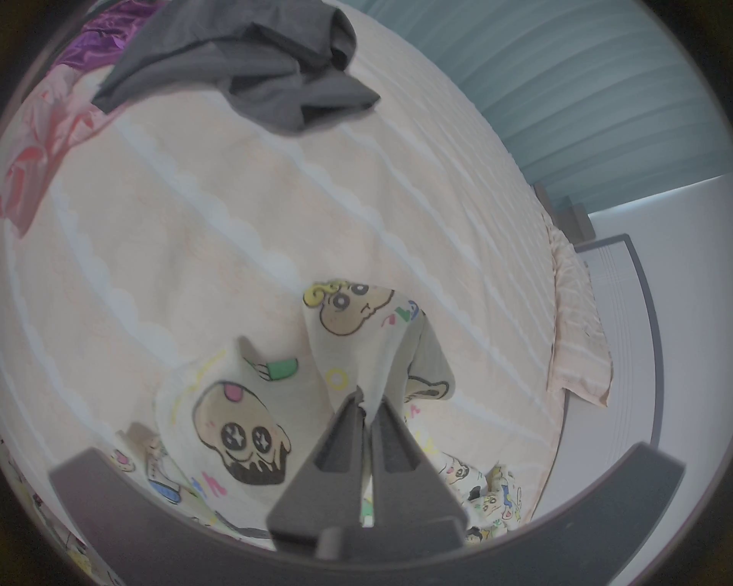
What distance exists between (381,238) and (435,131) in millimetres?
264

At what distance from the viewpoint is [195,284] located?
8.8cm

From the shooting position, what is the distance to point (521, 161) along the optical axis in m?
0.85

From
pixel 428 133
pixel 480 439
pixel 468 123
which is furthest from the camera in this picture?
pixel 468 123

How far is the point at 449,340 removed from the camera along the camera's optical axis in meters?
0.18

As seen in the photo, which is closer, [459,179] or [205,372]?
[205,372]

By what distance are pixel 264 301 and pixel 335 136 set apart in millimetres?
159

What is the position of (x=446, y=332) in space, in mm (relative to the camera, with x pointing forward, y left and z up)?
(182, -79, -38)

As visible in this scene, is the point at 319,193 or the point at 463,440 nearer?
the point at 319,193

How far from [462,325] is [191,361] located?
22.8 centimetres

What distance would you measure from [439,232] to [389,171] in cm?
8.2

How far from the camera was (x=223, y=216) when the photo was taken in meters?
0.10

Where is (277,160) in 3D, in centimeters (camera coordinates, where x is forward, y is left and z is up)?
(12.2, 6.5, 9.7)

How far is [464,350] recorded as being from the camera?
0.19 metres

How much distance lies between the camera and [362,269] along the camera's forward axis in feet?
0.47

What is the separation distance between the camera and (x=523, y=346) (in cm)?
29.1

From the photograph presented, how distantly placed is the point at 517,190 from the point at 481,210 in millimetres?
436

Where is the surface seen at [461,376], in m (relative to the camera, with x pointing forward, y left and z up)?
(0.185, -0.100, -0.087)

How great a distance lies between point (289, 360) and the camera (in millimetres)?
109

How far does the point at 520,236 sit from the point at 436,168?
1.023ft

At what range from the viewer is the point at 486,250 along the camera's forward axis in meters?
0.26

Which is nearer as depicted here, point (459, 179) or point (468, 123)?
point (459, 179)

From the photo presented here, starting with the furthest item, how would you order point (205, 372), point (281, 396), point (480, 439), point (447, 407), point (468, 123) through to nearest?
1. point (468, 123)
2. point (480, 439)
3. point (447, 407)
4. point (281, 396)
5. point (205, 372)
